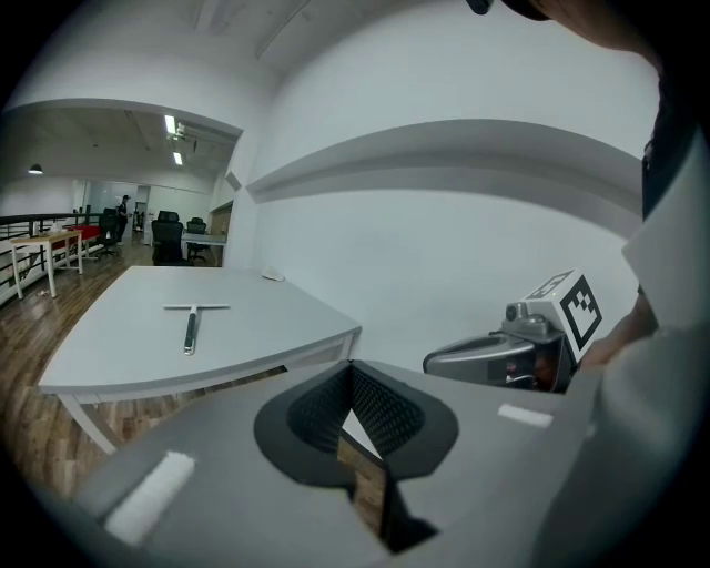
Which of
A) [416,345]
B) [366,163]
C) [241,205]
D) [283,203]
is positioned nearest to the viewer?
[416,345]

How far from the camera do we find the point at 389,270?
0.636m

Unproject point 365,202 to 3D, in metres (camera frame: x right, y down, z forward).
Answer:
(0.060, -0.351, 0.702)

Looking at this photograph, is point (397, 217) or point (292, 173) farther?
point (292, 173)

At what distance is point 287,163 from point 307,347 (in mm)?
1012

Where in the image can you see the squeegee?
[192,326]

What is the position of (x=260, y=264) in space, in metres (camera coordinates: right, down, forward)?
(-0.868, -0.160, 1.467)

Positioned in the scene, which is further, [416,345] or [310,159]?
[310,159]

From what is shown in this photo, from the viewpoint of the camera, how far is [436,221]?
51.8 centimetres

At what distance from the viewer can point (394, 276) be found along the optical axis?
2.051ft

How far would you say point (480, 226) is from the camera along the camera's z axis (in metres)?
0.429

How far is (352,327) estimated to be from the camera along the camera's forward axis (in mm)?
666

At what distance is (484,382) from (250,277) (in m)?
1.177

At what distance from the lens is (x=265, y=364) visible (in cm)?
40.1

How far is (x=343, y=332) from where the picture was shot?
61.3 cm

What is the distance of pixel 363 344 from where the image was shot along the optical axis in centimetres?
71.7

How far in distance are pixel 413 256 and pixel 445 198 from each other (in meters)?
0.234

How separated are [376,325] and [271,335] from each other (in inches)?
15.89
